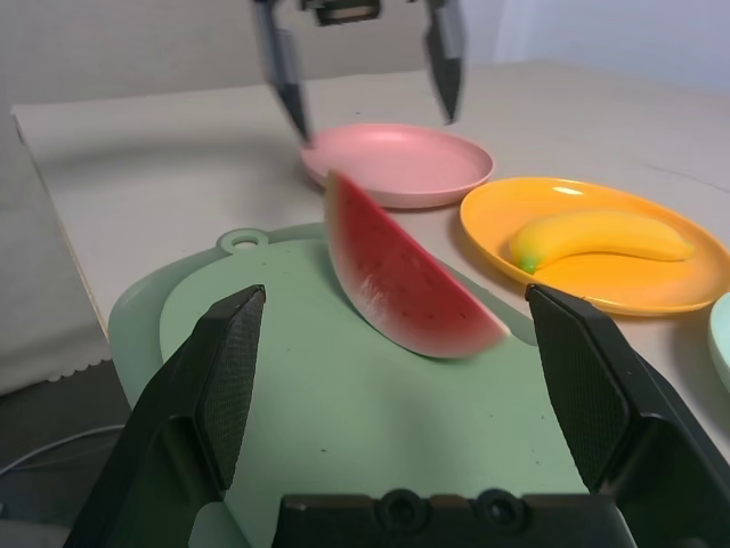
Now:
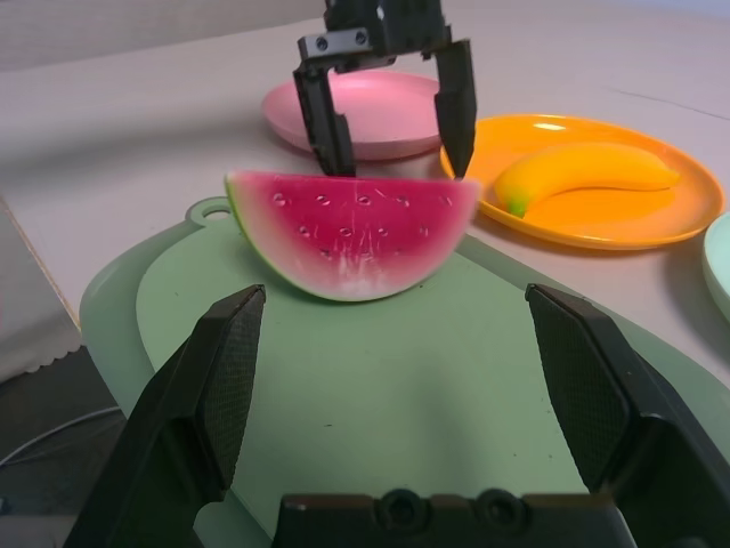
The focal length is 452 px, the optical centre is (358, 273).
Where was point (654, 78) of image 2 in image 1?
[680, 153]
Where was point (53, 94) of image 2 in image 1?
[113, 124]
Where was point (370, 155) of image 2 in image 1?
[392, 203]
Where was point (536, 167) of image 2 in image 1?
[550, 228]
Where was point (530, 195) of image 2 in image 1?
[542, 253]
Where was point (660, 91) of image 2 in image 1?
[685, 167]
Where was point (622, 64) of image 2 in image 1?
[649, 138]
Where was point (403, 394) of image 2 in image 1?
[397, 429]
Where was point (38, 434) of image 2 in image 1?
[47, 443]
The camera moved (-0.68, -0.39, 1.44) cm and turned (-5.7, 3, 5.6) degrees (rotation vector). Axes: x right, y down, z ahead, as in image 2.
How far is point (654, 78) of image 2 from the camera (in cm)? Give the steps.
In image 1: (680, 153)
Lens distortion: small
With the camera's turn undone = (680, 153) rotated by (5.7, -3, -5.6) degrees = (641, 78)
Disparity in x = 641 - 654 = -13 px
Pixels from centre = 641 - 358 = 283 px
Depth = (focal length * move right - pixels from centre * move ahead) / disparity = (452 * (-0.68) - 283 * 1.44) / (-13) = (-307.36 - 407.52) / (-13) = -714.88 / (-13) = 55.0 cm
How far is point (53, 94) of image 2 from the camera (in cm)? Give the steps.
In image 1: (113, 124)
Lens distortion: small
With the camera's turn undone = (113, 124) rotated by (5.7, -3, -5.6) degrees = (55, 95)
Disparity in x = 55 - 53 = 2 px, too small to triangulate
Depth by eye: about 48.3 cm
